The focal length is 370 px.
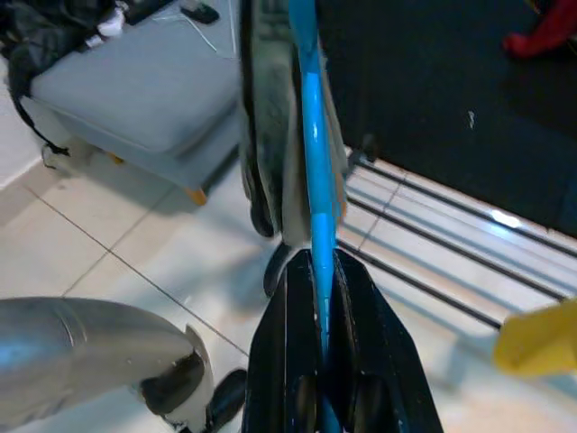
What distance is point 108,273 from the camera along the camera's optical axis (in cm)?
92.7

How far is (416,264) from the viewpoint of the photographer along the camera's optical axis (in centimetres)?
85.3

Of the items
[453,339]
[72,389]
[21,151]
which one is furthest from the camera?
[21,151]

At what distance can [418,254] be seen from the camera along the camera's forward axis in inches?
34.13

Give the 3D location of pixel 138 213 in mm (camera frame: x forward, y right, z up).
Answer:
(1038, -425, 0)

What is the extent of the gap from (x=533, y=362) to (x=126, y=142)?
2.675ft

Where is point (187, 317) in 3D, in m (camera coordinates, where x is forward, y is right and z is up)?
(0.847, -0.231, -0.243)

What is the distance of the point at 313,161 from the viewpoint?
111 millimetres

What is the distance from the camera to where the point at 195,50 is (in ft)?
2.755

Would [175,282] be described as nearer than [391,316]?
No

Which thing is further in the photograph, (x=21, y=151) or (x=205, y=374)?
(x=21, y=151)

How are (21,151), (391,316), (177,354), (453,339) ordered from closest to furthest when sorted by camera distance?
(391,316)
(177,354)
(453,339)
(21,151)

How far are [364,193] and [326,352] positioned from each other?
0.935 meters

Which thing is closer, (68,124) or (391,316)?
(391,316)

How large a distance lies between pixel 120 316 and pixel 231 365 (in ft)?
1.598

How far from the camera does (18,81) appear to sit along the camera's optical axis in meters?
0.818

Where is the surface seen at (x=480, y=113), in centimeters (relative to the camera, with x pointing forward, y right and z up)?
(107.9, 58.2, 30.0)

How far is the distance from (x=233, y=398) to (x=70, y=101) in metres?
0.725

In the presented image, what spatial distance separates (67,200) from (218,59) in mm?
646

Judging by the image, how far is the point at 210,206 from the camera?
102.5cm

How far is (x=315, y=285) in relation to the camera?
3.19 inches

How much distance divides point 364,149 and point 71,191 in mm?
877

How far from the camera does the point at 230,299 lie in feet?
2.832
